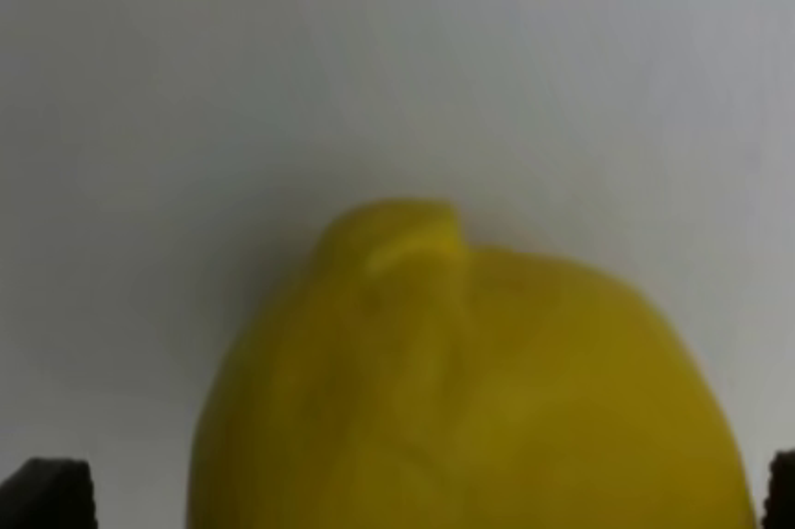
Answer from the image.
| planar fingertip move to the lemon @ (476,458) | Right by 0.003 m, then up by 0.021 m. |
